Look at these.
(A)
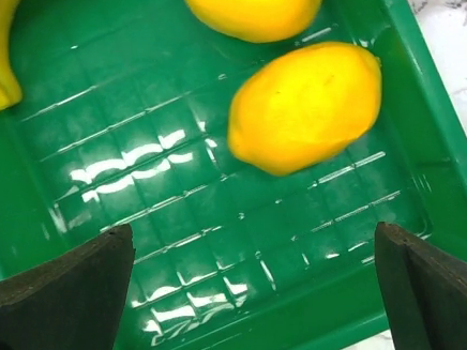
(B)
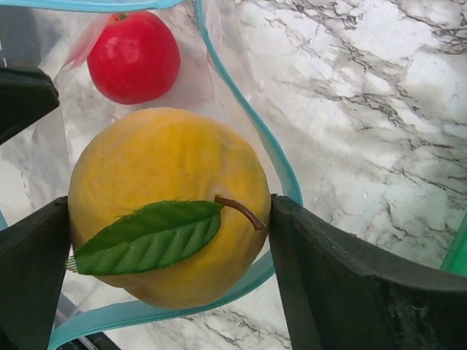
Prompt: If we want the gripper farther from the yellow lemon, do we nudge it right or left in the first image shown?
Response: left

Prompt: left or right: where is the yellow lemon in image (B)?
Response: left

